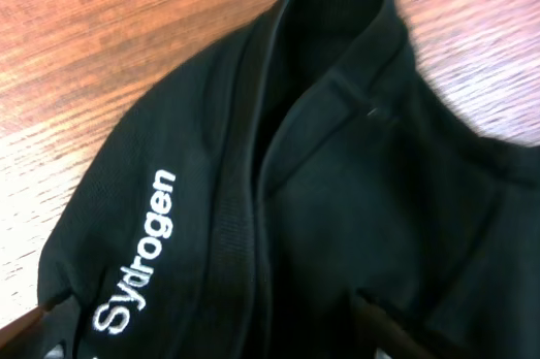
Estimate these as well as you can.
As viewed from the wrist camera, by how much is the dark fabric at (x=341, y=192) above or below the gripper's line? up: 24 mm
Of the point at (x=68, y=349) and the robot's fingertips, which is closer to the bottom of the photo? the point at (x=68, y=349)
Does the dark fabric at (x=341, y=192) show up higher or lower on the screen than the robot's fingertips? higher
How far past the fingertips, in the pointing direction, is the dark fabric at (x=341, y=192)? about 24 mm
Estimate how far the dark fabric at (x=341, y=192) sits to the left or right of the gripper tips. right: 39 mm
